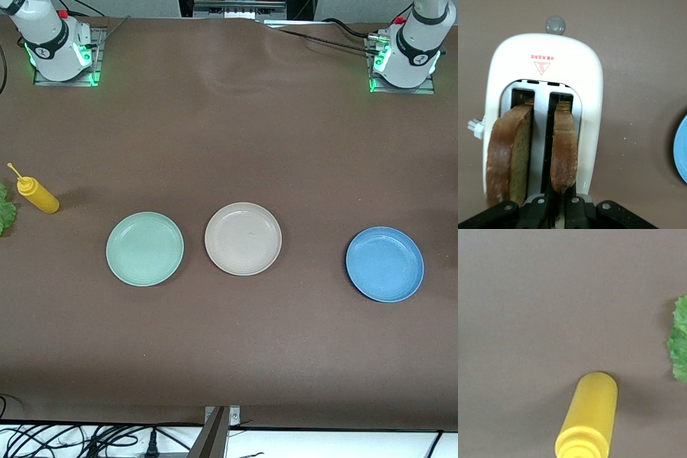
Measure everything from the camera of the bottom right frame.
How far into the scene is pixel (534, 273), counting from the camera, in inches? 20
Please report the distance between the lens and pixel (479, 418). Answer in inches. 23
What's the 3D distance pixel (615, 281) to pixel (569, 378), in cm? 13
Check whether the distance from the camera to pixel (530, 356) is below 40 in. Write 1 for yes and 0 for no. 1
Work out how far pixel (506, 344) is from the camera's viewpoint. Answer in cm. 54
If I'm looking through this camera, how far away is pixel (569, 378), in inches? 21
